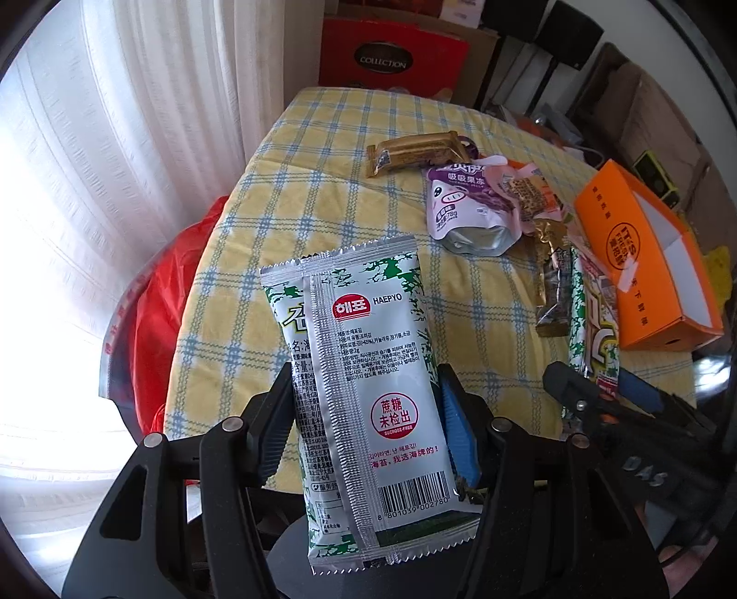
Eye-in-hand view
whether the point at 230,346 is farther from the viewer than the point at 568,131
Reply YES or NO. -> NO.
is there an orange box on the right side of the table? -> yes, there's an open orange box on the right.
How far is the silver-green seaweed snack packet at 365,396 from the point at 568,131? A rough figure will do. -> roughly 1064 millimetres
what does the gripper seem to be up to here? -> picking up a snack packet
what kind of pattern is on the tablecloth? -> it has a yellow and blue plaid pattern.
